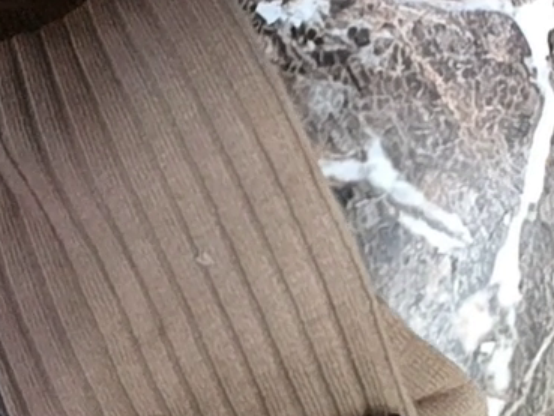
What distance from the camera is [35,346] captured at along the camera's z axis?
9.9cm

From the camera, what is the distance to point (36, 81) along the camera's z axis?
0.11m

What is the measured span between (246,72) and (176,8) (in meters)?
0.02

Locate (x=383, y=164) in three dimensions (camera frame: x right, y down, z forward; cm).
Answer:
(2.4, -1.0, 11.5)

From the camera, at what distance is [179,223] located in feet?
0.34

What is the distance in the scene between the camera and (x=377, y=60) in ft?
0.39

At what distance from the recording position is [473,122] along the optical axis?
119 millimetres

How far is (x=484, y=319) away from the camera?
11.2 centimetres

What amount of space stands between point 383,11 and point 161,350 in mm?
96

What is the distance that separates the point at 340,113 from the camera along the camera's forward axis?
0.381 ft

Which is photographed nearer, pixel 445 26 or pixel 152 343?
pixel 152 343

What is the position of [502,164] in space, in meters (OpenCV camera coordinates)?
(0.055, -0.010, 0.118)

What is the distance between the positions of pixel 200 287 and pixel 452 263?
0.186 feet

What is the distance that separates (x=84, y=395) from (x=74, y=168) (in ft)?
0.16

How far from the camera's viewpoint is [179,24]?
11.1cm

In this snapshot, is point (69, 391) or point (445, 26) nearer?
point (69, 391)

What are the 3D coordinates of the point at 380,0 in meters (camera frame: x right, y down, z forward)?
(0.027, -0.052, 0.122)

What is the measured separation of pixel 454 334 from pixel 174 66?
0.287 feet

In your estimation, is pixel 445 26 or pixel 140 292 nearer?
pixel 140 292

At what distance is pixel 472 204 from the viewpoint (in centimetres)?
11.6
